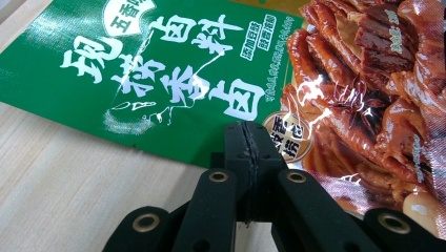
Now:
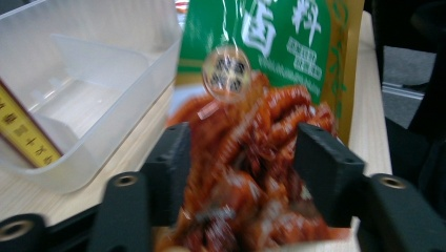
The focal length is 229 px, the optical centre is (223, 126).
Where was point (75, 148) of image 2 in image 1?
out of view
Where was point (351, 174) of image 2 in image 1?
on the gripper
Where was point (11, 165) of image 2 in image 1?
out of view
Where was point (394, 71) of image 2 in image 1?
out of view
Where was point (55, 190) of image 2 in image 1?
out of view
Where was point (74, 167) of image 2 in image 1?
out of view
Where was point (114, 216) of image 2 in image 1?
on the gripper
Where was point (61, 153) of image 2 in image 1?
out of view
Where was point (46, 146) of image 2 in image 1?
out of view
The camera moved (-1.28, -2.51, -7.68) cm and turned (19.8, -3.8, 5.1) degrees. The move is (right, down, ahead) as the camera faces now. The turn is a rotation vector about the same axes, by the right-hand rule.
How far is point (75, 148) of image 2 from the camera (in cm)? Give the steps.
Same point in image 1: out of view, so can't triangulate
Depth ≈ 16.7 cm
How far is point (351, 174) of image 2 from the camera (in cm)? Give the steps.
Same point in image 1: it moves with the camera, so can't triangulate
Depth ≈ 7.0 cm
